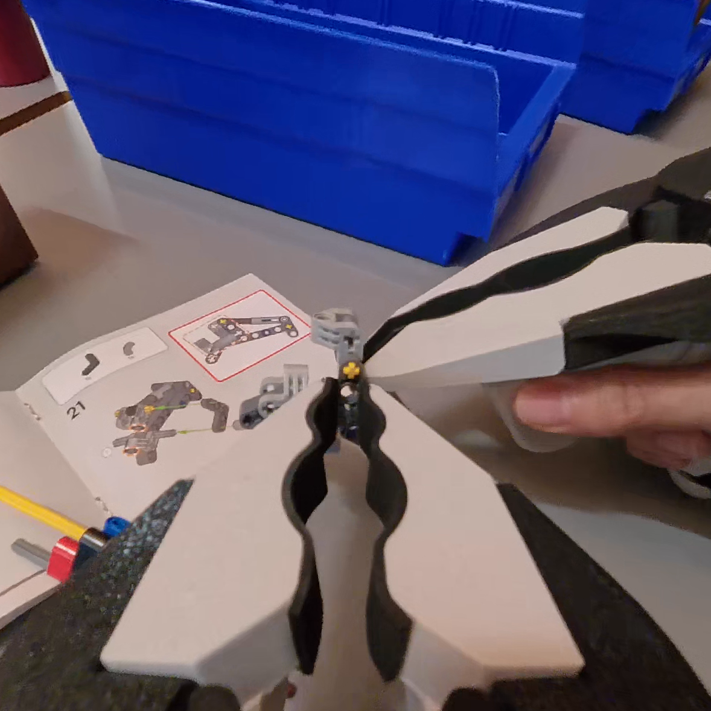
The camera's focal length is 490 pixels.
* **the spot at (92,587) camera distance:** 6.8 centimetres
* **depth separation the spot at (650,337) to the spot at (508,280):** 3.7 centimetres
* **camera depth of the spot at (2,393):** 21.1 centimetres
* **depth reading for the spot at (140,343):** 23.8 centimetres
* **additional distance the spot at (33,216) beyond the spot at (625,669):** 25.8 centimetres
